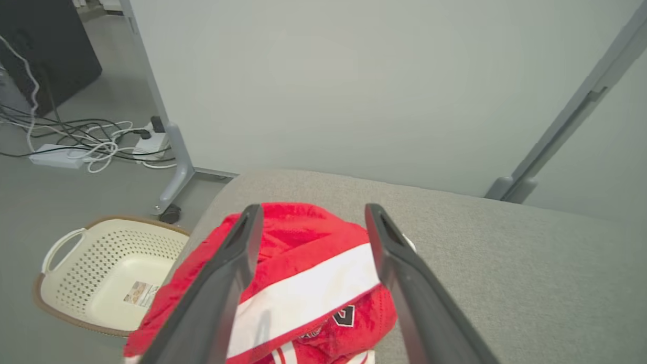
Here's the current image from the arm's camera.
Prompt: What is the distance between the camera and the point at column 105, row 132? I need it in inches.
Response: The estimated depth of the point at column 105, row 132 from the camera is 38.3 in.

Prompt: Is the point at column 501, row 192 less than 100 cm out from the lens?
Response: Yes

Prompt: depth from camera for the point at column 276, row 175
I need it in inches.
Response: The point at column 276, row 175 sits 17.9 in from the camera.

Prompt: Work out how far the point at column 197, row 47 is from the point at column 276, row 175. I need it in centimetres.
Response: Straight-line distance, the point at column 197, row 47 to the point at column 276, row 175: 35.6 cm.

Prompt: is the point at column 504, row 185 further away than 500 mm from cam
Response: Yes

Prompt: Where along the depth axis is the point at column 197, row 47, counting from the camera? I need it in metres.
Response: From the viewpoint of this photo, the point at column 197, row 47 is 0.546 m away.

